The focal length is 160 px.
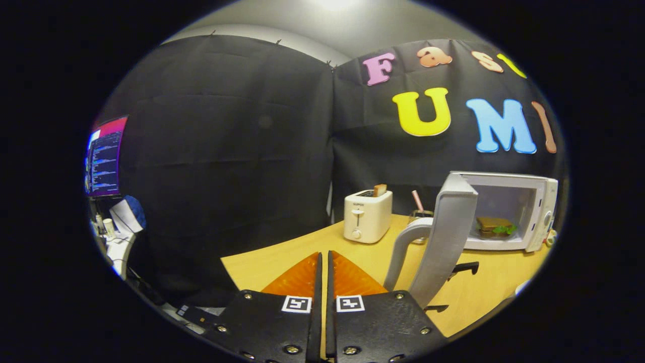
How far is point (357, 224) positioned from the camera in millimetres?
480

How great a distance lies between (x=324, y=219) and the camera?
1.040m

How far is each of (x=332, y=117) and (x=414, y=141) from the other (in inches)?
23.74

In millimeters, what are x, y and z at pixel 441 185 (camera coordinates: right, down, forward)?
(530, -14, 630)

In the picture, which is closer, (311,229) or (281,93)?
(281,93)

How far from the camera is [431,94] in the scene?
57.3 cm

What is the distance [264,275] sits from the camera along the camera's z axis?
31.9 centimetres

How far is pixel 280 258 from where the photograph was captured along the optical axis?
403 millimetres

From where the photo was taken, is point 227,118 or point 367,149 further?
point 367,149

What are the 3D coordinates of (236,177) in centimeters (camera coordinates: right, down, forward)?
(-41.9, -5.5, 68.9)

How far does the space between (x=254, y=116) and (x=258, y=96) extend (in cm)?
14.8

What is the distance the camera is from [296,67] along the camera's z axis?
0.806 meters

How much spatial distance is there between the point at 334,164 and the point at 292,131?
36.2cm

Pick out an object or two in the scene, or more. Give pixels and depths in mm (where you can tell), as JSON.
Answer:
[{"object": "microwave", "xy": [539, 201]}, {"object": "curved grey handle", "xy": [403, 247]}, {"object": "striped straw", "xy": [417, 200], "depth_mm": 524}, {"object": "wooden table", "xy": [352, 252], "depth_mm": 432}, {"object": "lit monitor", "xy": [106, 156]}, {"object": "food", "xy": [494, 225]}]

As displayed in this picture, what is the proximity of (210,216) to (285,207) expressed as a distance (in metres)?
0.407

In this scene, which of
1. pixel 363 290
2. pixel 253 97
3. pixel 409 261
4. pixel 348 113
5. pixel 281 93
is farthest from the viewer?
pixel 348 113

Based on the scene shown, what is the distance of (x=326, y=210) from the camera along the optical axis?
1063 mm

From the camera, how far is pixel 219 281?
24.01 inches
